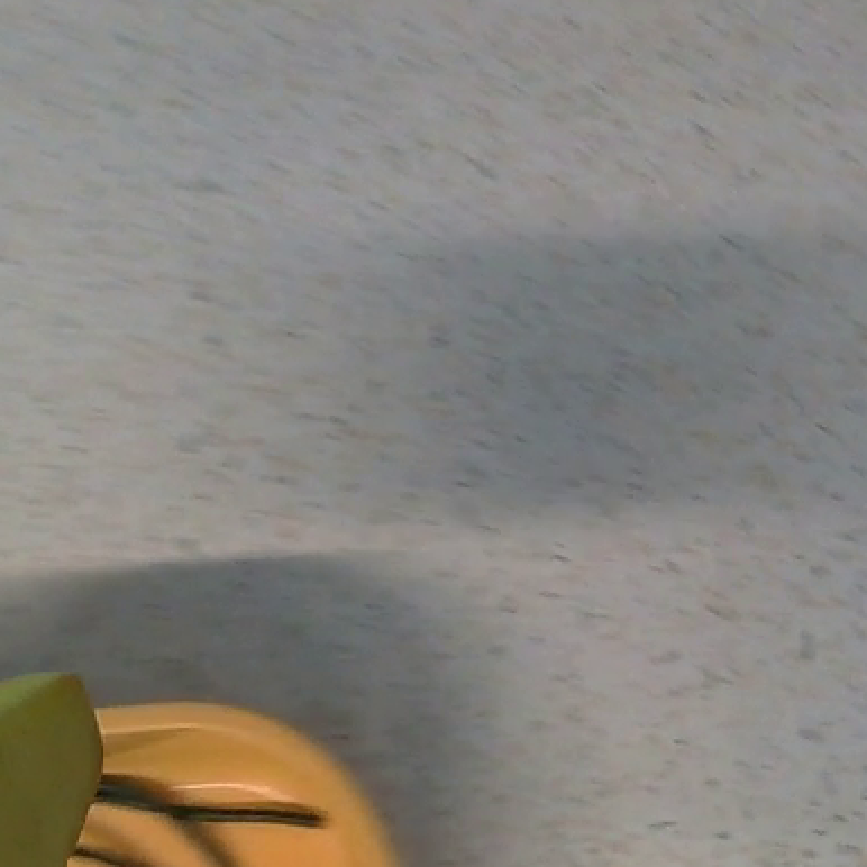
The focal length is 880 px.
1. Is the gripper more to the left than the orange tray at (257, 787) is? Return JSON.
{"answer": false}
2. How far is the orange tray at (257, 787) in front of your fingers, counting only the gripper's forward direction? Report lengths in mm. Return JSON.
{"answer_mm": 95}
3. Work out whether, in its camera frame, the gripper shifts up or down to point straight at the orange tray at (257, 787). Return JSON.
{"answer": "down"}
